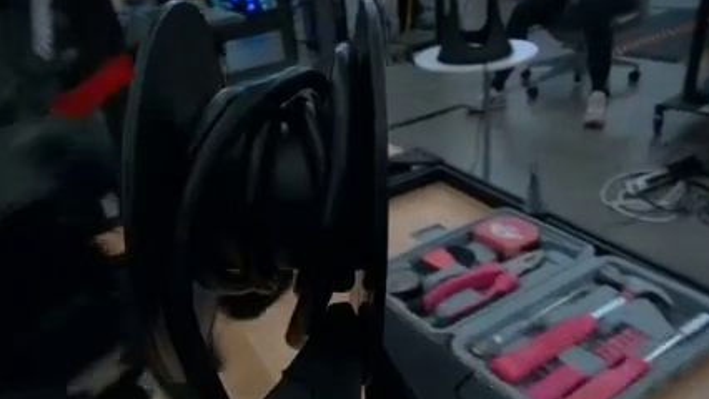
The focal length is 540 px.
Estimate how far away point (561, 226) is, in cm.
57.8
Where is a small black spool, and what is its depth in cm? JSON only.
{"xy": [252, 183], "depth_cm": 10.4}
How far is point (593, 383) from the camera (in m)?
0.392
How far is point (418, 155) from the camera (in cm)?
79.6
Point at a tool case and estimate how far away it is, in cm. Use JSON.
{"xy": [599, 359], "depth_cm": 41.4}
